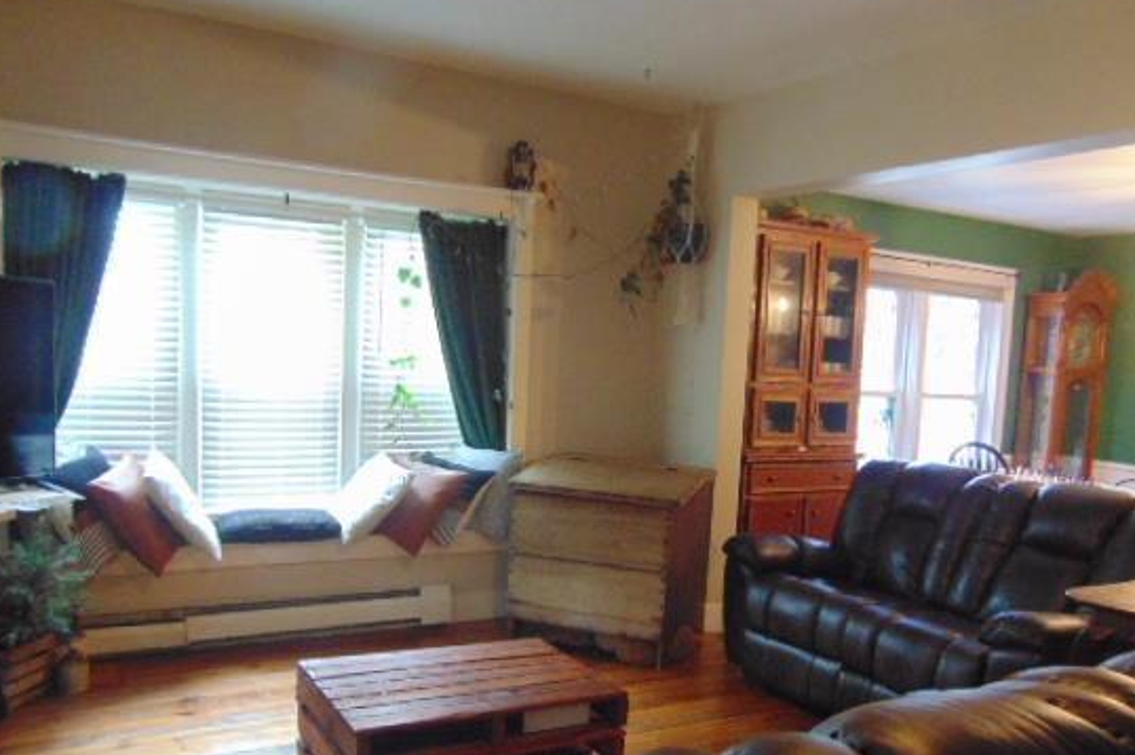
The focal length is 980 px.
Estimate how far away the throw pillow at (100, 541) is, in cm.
388.5
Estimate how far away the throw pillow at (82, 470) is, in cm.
389.6
